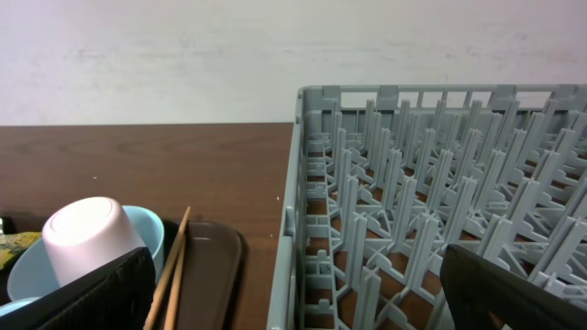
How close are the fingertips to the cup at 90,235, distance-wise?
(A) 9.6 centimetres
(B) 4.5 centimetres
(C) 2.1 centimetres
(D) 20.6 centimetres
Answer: (D)
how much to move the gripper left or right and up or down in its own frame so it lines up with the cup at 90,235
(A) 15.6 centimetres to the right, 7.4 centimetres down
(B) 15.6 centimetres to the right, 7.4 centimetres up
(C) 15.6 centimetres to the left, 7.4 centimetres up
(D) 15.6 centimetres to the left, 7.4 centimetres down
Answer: (D)
